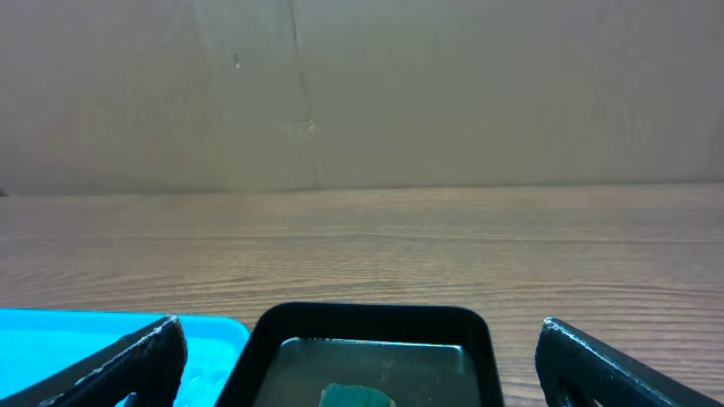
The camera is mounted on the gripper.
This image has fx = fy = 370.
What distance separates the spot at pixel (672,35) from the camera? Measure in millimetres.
485

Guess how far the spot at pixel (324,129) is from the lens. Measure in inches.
24.2

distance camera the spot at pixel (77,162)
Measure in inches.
28.6

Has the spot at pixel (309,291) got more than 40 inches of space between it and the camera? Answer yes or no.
no

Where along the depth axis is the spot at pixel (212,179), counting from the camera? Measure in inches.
27.4

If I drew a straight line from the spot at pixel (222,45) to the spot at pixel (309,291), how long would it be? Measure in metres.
0.412

